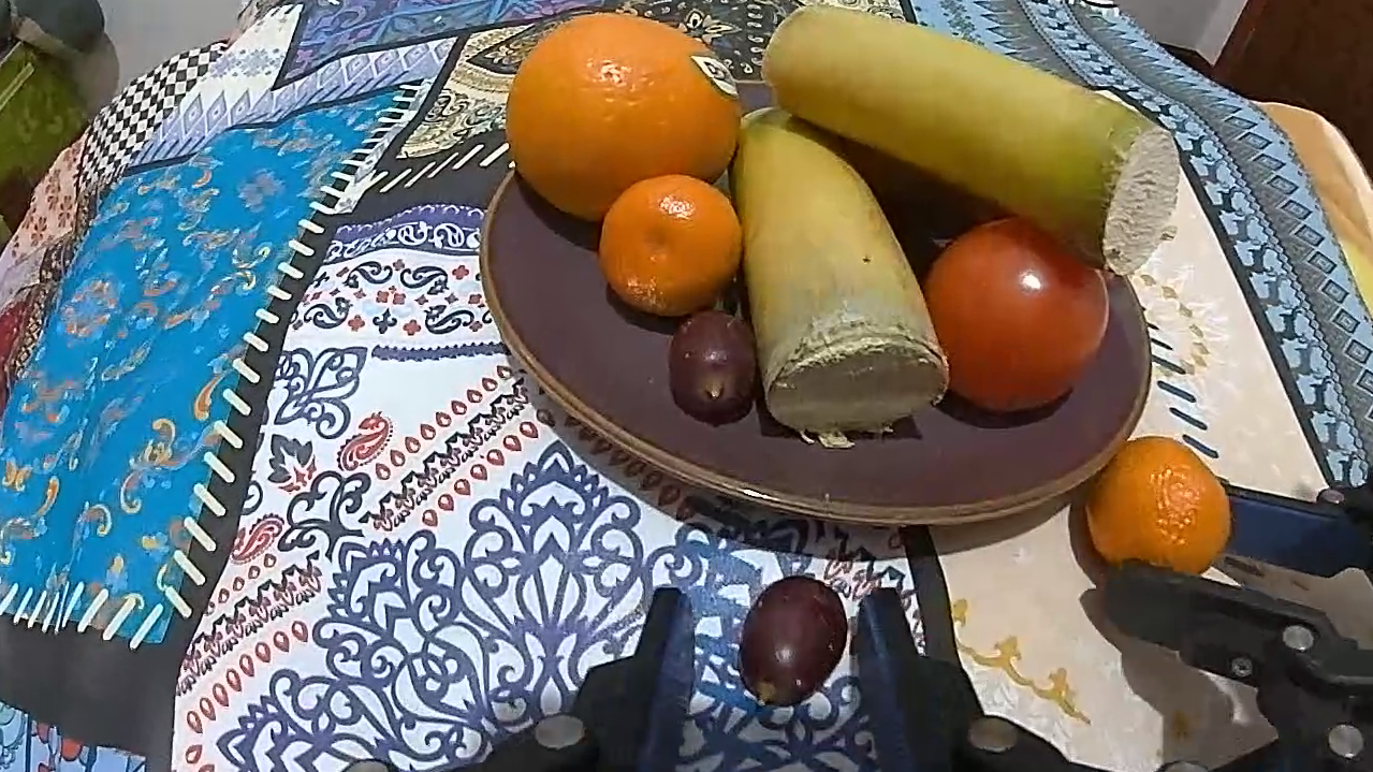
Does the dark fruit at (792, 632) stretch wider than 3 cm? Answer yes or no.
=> No.
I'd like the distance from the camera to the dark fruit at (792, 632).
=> 11.5 cm or so.
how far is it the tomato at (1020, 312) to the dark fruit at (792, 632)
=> ~8.2 cm
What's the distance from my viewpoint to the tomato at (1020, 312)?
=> 13.6 cm, roughly.
